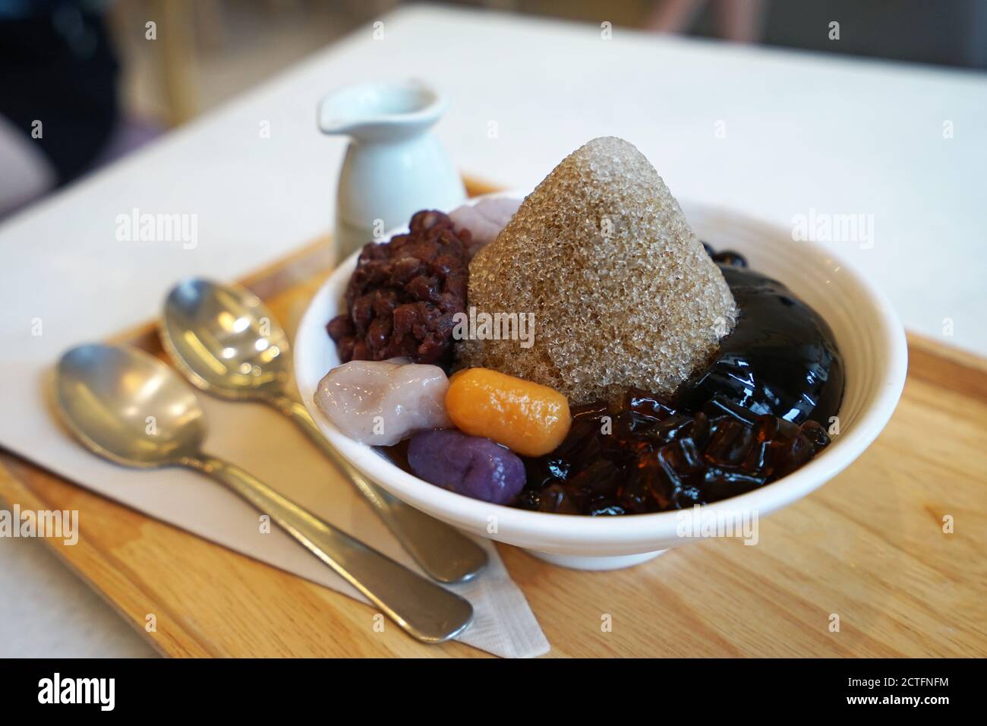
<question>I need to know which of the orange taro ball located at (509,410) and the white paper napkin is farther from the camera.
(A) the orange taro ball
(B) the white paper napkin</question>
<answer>(B) the white paper napkin</answer>
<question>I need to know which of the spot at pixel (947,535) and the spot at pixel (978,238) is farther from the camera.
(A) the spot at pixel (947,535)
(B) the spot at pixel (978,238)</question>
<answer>(B) the spot at pixel (978,238)</answer>
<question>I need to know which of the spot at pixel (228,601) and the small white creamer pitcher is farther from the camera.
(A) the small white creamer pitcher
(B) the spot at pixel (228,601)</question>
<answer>(A) the small white creamer pitcher</answer>
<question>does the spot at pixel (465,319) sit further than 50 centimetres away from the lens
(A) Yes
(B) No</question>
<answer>(B) No</answer>
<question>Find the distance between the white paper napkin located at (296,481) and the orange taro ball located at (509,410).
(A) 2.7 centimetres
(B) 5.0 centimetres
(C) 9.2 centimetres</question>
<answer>(C) 9.2 centimetres</answer>
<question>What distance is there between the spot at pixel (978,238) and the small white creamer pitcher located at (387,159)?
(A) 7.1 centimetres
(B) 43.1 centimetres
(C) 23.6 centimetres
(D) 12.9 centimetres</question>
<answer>(C) 23.6 centimetres</answer>
